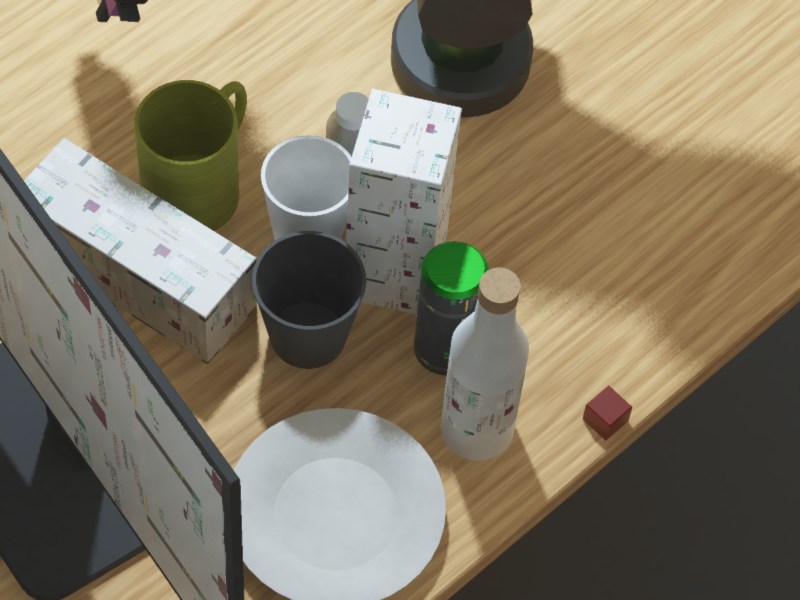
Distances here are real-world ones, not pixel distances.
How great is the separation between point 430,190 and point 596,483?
99.9cm

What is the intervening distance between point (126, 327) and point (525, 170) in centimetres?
65.1

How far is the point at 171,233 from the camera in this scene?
6.326 ft

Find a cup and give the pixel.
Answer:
(308,296)

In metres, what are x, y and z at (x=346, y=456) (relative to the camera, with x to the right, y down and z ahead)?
(-0.043, 0.126, 1.918)

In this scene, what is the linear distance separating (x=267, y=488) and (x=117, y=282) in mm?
212

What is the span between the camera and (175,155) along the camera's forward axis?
205.3cm

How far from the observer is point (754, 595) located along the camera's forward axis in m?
2.694

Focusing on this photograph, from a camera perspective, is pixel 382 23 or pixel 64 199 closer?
pixel 64 199

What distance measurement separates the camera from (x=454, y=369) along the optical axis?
182.6cm

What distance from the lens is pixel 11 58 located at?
2.104 meters

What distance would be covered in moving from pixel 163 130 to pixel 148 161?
7.7 cm

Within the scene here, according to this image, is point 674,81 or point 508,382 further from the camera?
point 674,81

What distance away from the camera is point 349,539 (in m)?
1.883

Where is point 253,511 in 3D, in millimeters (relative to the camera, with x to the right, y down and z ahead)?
(-116, 167, 1883)

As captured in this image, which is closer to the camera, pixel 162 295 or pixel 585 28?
pixel 162 295

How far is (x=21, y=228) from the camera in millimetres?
1587

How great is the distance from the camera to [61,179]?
1949 millimetres
